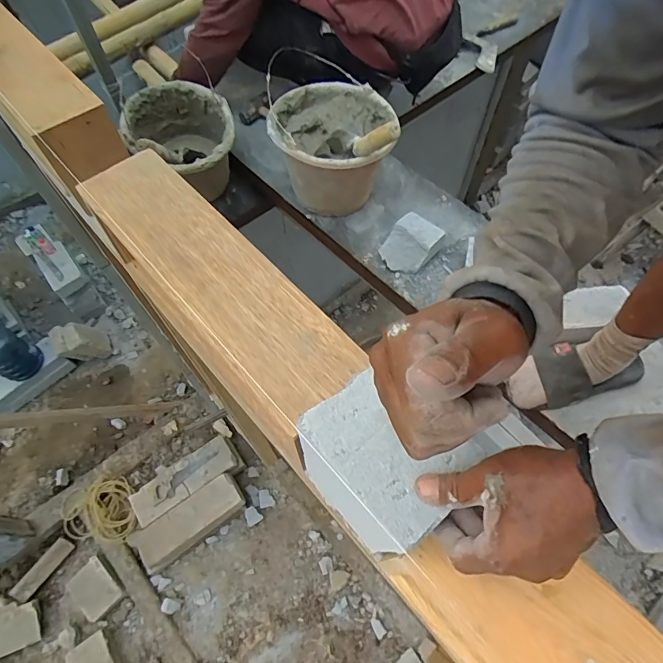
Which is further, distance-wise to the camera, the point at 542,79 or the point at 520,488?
the point at 542,79

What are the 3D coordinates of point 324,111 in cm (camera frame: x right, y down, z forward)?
(-1.5, -50.9, 101.4)

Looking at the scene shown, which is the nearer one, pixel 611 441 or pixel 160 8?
pixel 611 441

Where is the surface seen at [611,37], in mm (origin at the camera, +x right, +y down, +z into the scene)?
(162, -169, 253)

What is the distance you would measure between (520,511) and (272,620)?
8.400 ft

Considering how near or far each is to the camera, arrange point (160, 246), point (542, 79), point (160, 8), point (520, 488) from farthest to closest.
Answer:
1. point (160, 8)
2. point (160, 246)
3. point (542, 79)
4. point (520, 488)

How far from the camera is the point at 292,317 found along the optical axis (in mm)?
464

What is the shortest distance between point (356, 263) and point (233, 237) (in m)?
0.52

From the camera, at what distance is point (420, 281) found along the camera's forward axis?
96.5 cm

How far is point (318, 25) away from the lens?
102.2cm

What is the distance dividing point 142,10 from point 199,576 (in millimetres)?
2637

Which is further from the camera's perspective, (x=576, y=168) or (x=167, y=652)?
(x=167, y=652)

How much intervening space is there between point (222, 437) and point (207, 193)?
185.1 centimetres

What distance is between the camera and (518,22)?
61.88 inches

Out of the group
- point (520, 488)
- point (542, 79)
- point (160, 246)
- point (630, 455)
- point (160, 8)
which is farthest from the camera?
point (160, 8)

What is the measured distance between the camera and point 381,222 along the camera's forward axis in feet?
3.42

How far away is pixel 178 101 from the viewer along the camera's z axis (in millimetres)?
1117

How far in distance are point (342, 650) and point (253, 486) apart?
0.97 meters

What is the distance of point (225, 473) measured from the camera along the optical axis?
98.57 inches

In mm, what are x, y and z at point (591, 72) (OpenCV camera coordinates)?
(164, -163, 276)

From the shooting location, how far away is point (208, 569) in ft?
8.04

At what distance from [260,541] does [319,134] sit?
7.423 feet

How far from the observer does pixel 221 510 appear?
2.36 metres
